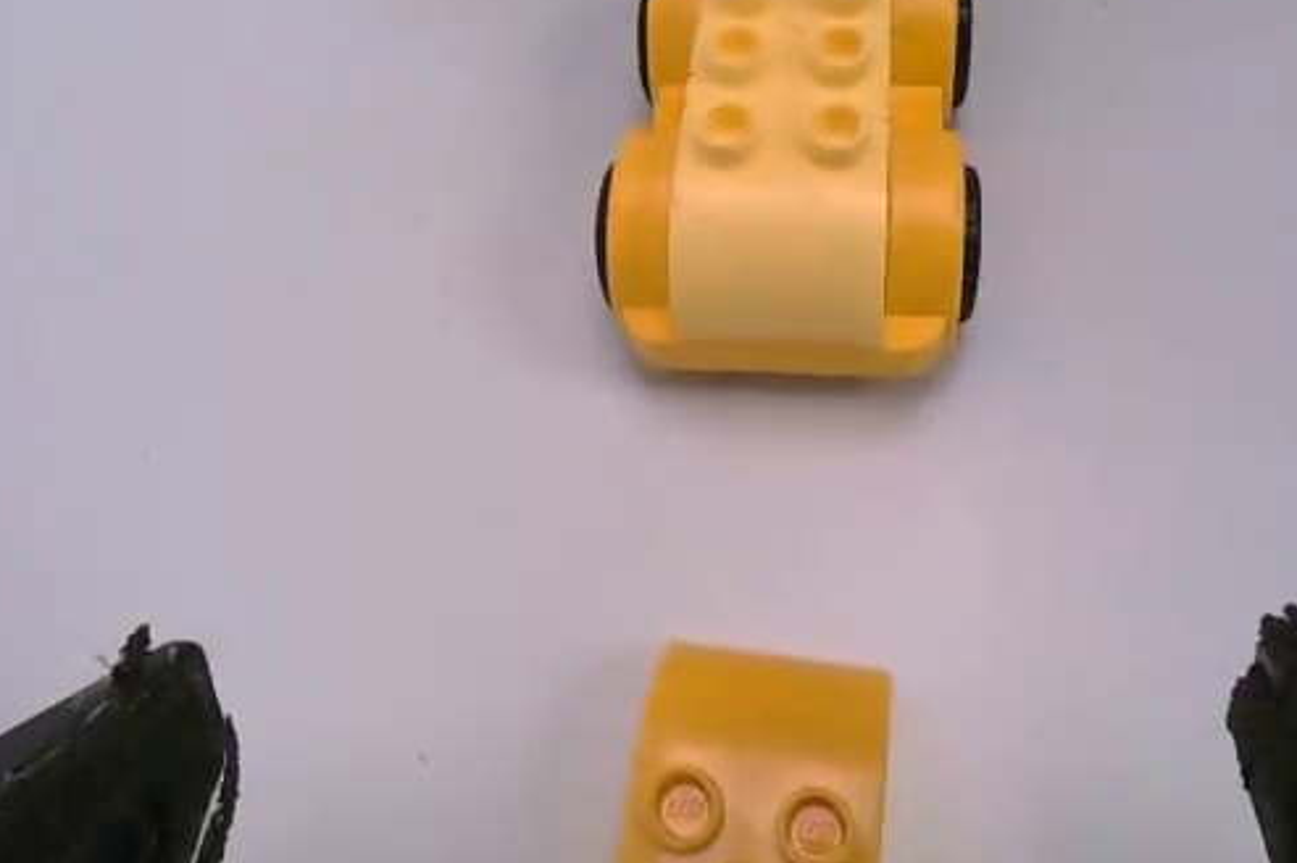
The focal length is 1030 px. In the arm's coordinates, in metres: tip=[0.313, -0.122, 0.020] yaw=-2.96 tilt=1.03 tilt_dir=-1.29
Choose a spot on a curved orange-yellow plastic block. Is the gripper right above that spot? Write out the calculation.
Curved orange-yellow plastic block: at (753, 811)
Spot straight below the gripper: (763, 769)
Gap right in the picture: about -0.001 m
Gap up in the picture: about -0.005 m
Picture right, in the arm's axes = (cos(yaw), sin(yaw)) = (cos(-2.96), sin(-2.96)) = (-0.984, -0.181)
Picture up, in the arm's axes = (-sin(yaw), cos(yaw)) = (0.181, -0.984)
Move = gap right * picture right + gap up * picture up = -0.001 * (-0.984, -0.181) + (-0.005) * (0.181, -0.984) = (0.000, 0.005) m
New position = tip + move = (0.313, -0.122) + (0.000, 0.005) = (0.313, -0.117) m
Length of the move = sqrt(0.000^2 + 0.005^2) = 0.005 m
Lined up (within 0.02 m)? 0.005 < 0.02, so yes
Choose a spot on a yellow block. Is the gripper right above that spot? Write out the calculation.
Yellow block: at (777, 198)
Spot straight below the gripper: (763, 769)
Gap right in the picture: about 0.007 m
Gap up in the picture: about 0.075 m
Picture right, in the arm's axes = (cos(yaw), sin(yaw)) = (cos(-2.96), sin(-2.96)) = (-0.984, -0.181)
Picture up, in the arm's axes = (-sin(yaw), cos(yaw)) = (0.181, -0.984)
Move = gap right * picture right + gap up * picture up = 0.007 * (-0.984, -0.181) + 0.075 * (0.181, -0.984) = (0.007, -0.075) m
New position = tip + move = (0.313, -0.122) + (0.007, -0.075) = (0.320, -0.197) m
Length of the move = sqrt(0.007^2 + (-0.075)^2) = 0.075 m
Lined up (within 0.02 m)? 0.075 >= 0.02, so no
